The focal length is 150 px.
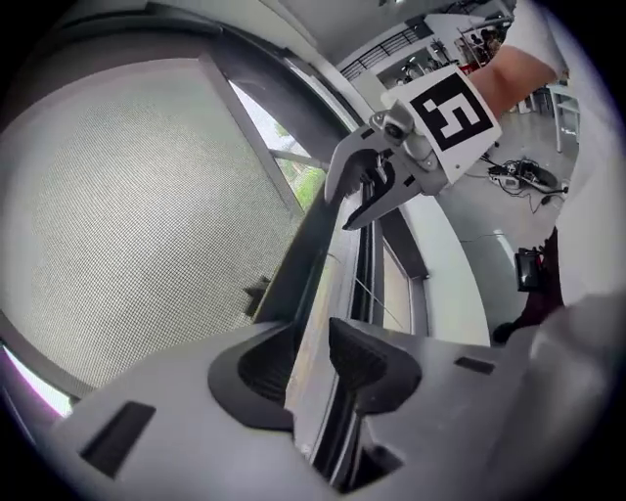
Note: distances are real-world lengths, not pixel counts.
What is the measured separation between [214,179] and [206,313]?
350mm

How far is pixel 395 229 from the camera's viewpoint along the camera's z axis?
0.611 metres

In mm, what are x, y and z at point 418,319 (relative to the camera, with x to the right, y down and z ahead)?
(547, 362, 617)

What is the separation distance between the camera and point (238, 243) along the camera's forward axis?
40.0 centimetres

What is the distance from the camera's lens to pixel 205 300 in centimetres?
29.8

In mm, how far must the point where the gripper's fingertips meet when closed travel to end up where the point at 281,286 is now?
43

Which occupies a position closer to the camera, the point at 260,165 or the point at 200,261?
the point at 200,261

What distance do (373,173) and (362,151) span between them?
0.378 m

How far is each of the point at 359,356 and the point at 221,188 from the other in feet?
1.520

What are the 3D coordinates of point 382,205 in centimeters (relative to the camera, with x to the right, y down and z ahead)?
(8.1, -4.9, 15.5)

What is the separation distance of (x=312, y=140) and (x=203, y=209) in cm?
39.2

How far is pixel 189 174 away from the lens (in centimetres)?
27.9

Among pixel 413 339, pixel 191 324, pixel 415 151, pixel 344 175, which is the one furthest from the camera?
pixel 191 324

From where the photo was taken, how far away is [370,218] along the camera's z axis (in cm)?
16.6

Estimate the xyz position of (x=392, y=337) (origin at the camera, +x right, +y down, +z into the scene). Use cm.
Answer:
(4.5, 4.8, 6.8)

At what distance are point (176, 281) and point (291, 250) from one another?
300mm

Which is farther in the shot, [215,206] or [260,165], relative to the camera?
[260,165]

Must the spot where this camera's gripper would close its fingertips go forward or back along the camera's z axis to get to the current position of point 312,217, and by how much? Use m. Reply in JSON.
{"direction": "forward", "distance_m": 0.055}

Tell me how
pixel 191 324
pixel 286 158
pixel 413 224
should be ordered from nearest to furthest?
pixel 191 324 → pixel 286 158 → pixel 413 224

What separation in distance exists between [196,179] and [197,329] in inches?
14.30

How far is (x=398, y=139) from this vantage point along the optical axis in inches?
4.09

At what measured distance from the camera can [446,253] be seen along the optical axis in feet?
2.475

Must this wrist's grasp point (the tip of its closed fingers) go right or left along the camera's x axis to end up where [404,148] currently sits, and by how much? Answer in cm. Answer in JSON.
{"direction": "right", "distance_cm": 8.1}

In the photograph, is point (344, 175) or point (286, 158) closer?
point (344, 175)

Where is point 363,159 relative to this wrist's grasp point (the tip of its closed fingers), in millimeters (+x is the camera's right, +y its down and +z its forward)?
(55, -162, 46)

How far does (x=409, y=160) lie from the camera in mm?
119

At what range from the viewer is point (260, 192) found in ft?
1.603
